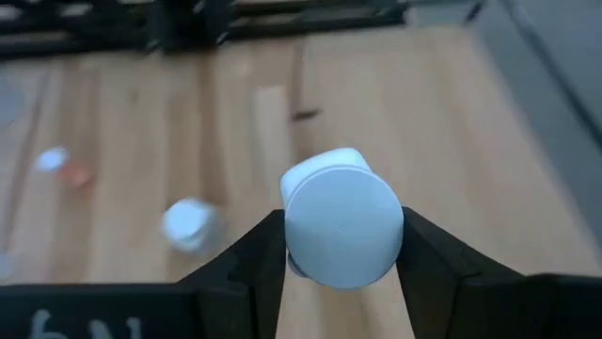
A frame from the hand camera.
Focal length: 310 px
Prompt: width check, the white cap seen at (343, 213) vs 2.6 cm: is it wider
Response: Yes

